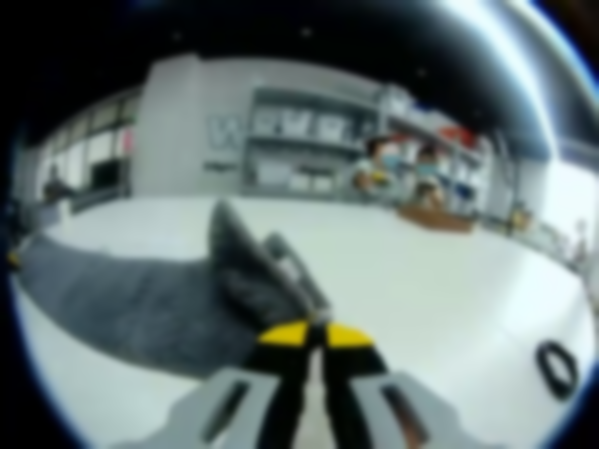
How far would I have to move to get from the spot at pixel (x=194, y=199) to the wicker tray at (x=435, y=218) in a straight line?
Approximately 1.00 m.
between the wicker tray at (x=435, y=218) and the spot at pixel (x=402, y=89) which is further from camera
The more distant is the spot at pixel (x=402, y=89).
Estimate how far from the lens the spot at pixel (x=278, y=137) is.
That's 1.77 m.
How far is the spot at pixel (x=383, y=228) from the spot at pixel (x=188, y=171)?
Looks like 2.50 m.
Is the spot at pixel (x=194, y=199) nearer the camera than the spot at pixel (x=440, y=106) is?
yes
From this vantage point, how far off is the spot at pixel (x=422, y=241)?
The camera is 0.50 m from the spot at pixel (x=422, y=241).
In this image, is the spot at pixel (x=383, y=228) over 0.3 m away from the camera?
yes
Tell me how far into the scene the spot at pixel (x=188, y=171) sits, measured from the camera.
Close to 2.13 m.
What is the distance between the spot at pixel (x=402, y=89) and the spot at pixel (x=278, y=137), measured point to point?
They're about 1.81 m apart.
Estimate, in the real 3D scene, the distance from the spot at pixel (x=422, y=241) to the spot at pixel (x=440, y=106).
Somewhere around 3.96 m.
